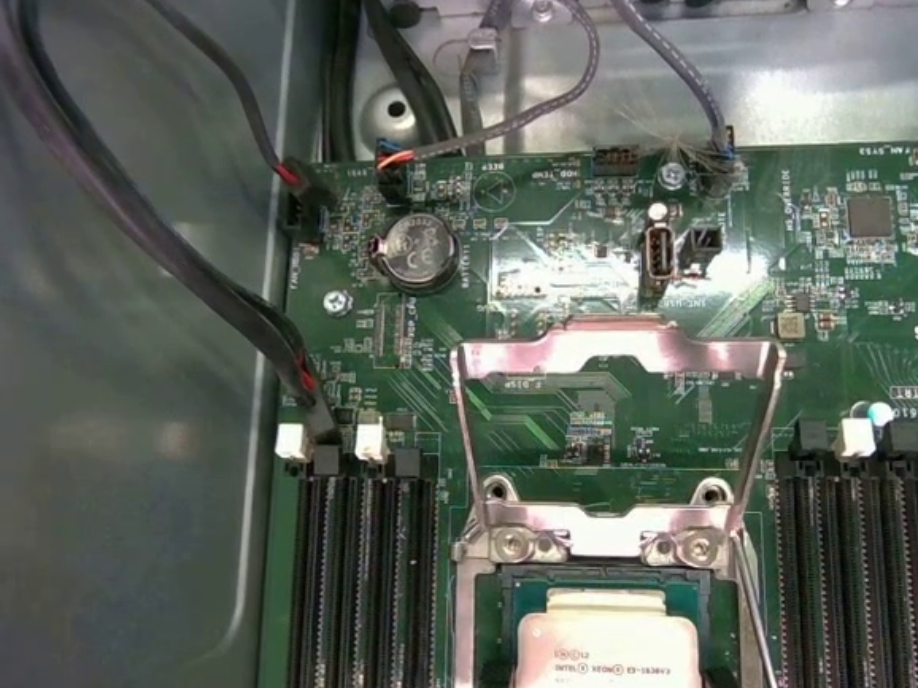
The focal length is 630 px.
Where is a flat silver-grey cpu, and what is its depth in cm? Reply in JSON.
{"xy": [605, 676], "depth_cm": 14.7}
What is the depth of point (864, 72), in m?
0.191
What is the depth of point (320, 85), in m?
0.207
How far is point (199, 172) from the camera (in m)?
0.146
